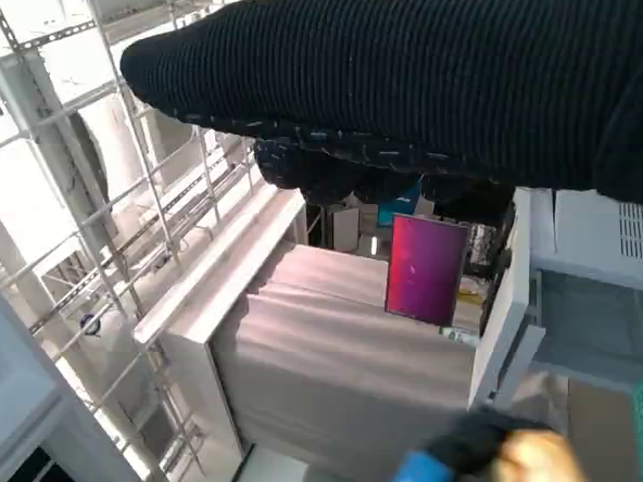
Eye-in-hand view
Operator: At what distance from the camera does pixel (445, 61) appear, in cm? No need to be exact.
Robot: around 6 cm
Operator: Find the distance between pixel (299, 47) and pixel (445, 61). (in cm) No need to be exact.
Robot: around 2 cm
Operator: Depth reading at pixel (450, 90), in cm? No need to be exact.
Robot: around 6 cm
Operator: What's the z-distance of pixel (415, 64) from the camera, in cm? No need to be exact.
Robot: around 6 cm
Operator: Looking at this photo, what's the depth of pixel (299, 47), in cm? No need to be exact.
Robot: around 7 cm
Operator: Pixel (391, 72): more than 3 cm from the lens or not?
Robot: yes
